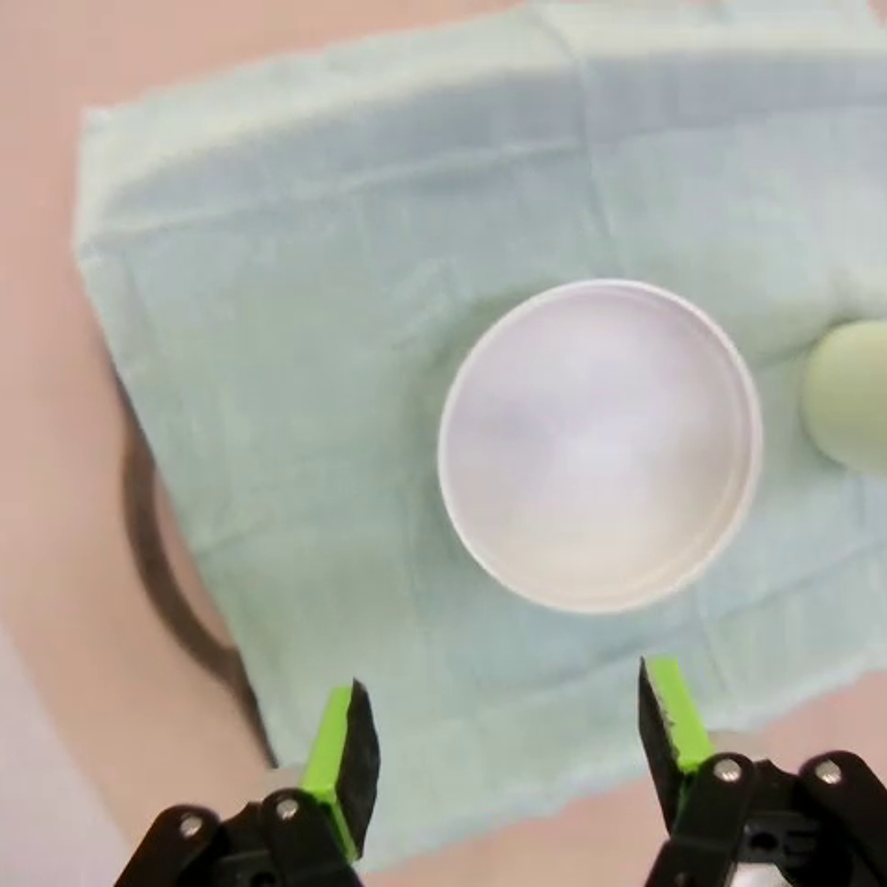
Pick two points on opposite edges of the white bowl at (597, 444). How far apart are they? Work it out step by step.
True size ≈ 12.9 cm
Edges: (599, 279), (599, 612)
Size in pixels = 612 - 279 = 333 px
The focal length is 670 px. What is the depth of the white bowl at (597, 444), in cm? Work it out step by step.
Distance = focal length × true size / size in pixels = 670 × 12.9 / 333 = 26.0 cm
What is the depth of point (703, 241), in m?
0.263
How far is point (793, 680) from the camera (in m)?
0.325
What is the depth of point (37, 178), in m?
0.209
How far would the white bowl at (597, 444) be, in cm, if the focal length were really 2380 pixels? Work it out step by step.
Distance = focal length × true size / size in pixels = 2380 × 12.9 / 333 = 92.2 cm
